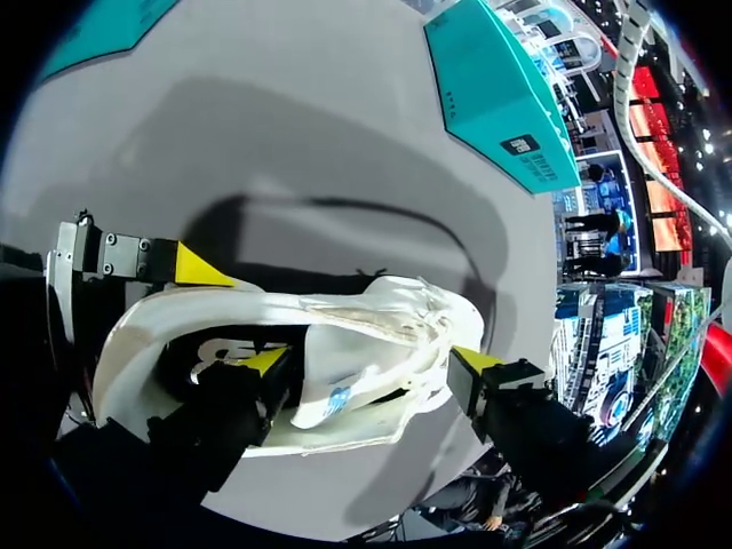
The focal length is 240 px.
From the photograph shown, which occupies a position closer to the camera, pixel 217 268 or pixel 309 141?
pixel 217 268

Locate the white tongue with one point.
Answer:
(355, 383)

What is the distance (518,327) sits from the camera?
417 millimetres

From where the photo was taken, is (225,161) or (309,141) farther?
(309,141)

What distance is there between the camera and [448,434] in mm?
288

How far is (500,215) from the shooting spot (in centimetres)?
36.7

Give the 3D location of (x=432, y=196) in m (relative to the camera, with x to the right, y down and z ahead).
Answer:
(0.071, -0.078, 0.266)

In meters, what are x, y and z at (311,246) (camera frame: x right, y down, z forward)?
(-0.046, -0.014, 0.185)

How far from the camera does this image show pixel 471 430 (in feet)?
1.077

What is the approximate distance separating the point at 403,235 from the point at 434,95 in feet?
0.751

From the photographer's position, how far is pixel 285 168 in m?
0.173

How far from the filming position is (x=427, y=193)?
26.1cm

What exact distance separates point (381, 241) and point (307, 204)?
0.077 meters

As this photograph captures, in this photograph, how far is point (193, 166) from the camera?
0.431 ft

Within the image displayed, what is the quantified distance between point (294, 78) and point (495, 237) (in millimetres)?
353

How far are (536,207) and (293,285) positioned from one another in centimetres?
61.0

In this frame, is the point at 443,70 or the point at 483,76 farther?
the point at 443,70

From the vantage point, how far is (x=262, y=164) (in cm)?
16.2
